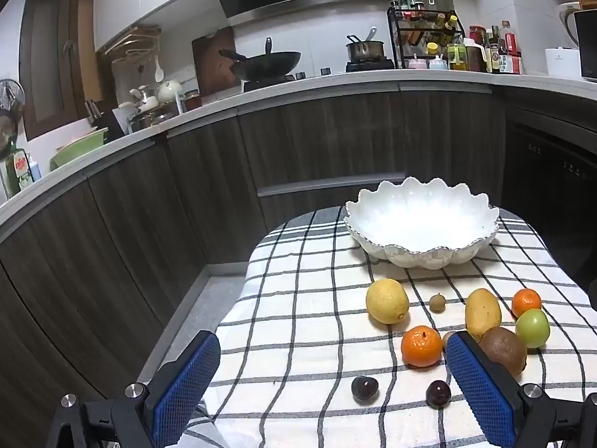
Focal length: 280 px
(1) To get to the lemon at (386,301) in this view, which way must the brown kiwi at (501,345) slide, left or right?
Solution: left
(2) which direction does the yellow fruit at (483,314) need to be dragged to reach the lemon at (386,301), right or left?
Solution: left
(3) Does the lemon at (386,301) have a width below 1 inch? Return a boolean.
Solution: false
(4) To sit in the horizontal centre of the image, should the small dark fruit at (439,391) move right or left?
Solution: left
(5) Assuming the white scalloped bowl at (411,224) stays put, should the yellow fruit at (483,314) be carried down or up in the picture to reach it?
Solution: up
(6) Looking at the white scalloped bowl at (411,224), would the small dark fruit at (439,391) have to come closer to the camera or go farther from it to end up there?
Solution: farther
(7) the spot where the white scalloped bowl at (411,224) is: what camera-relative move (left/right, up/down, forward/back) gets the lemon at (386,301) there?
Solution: 3.8 inches right, 4.7 inches up, 8.8 inches forward
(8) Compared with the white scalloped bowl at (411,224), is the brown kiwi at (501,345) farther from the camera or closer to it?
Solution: closer
